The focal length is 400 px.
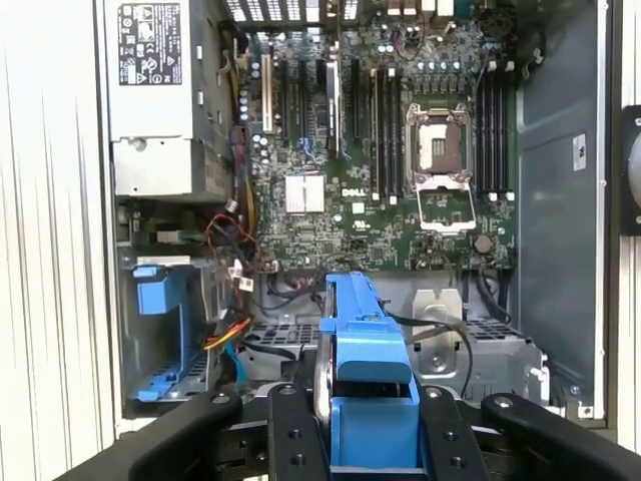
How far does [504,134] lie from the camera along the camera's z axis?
1.519 feet

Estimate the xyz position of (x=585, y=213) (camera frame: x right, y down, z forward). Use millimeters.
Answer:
(231, -28, 342)

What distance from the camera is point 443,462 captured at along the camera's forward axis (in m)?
0.082

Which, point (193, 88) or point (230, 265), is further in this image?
point (230, 265)

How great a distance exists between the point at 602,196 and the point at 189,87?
348 mm

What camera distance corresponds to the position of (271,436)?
8.8 centimetres

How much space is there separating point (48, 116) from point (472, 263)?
1.779 feet

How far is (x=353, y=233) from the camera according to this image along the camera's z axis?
46.8cm

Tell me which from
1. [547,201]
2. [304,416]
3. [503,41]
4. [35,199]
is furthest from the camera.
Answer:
[35,199]

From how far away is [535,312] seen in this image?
1.426 ft

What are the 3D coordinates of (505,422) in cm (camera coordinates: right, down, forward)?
(4.9, 4.7, 10.4)

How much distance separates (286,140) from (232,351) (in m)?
0.241

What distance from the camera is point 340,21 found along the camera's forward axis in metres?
0.438

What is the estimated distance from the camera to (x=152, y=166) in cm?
31.7

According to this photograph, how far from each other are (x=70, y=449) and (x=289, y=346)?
1.115 feet

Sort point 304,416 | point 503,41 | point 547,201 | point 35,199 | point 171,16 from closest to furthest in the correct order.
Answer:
point 304,416 → point 171,16 → point 547,201 → point 503,41 → point 35,199

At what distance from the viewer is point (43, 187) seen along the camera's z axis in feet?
1.584

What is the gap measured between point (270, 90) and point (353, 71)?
3.82 inches

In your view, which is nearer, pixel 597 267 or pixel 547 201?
pixel 597 267

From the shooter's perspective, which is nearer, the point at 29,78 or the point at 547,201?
the point at 547,201

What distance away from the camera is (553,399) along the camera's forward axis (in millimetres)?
356

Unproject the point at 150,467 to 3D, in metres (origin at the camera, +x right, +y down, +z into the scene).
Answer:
(-0.036, 0.047, 0.084)

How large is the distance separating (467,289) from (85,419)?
0.423m
